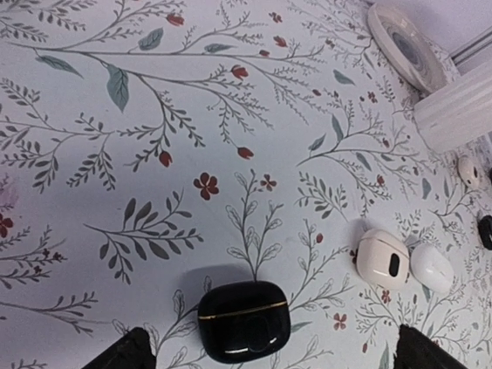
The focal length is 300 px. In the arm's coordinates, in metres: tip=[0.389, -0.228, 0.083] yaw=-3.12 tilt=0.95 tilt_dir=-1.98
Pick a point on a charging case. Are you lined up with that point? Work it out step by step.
Charging case: at (242, 321)
Going straight down, the gripper lands at: (218, 335)
Gap right in the image ≈ 0.013 m
Gap up in the image ≈ 0.008 m
Image right, in the arm's axes = (cos(yaw), sin(yaw)) = (cos(-3.12), sin(-3.12)) = (-1.000, -0.022)
Image up, in the arm's axes = (-sin(yaw), cos(yaw)) = (0.022, -1.000)
Move = gap right × image right + gap up × image up = 0.013 × (-1.000, -0.022) + 0.008 × (0.022, -1.000) = (-0.013, -0.008) m
New position = tip + move = (0.389, -0.228) + (-0.013, -0.008) = (0.376, -0.236) m
Length of the move = √((-0.013)² + (-0.008)²) = 0.015 m
Lined up (within 0.02 m)? 0.015 < 0.02, so yes
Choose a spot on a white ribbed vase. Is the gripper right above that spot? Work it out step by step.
White ribbed vase: at (472, 99)
Going straight down, the gripper lands at: (218, 335)
Gap right in the image ≈ 0.262 m
Gap up in the image ≈ 0.228 m
Image right, in the arm's axes = (cos(yaw), sin(yaw)) = (cos(-3.12), sin(-3.12)) = (-1.000, -0.022)
Image up, in the arm's axes = (-sin(yaw), cos(yaw)) = (0.022, -1.000)
Move = gap right × image right + gap up × image up = 0.262 × (-1.000, -0.022) + 0.228 × (0.022, -1.000) = (-0.257, -0.234) m
New position = tip + move = (0.389, -0.228) + (-0.257, -0.234) = (0.132, -0.462) m
Length of the move = √((-0.257)² + (-0.234)²) = 0.348 m
Lined up (within 0.02 m)? 0.348 ≥ 0.02, so no
